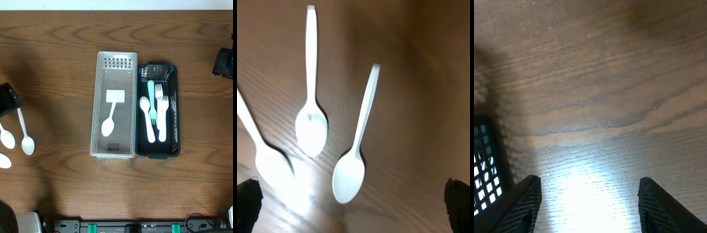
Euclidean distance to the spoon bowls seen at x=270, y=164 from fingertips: 19 cm
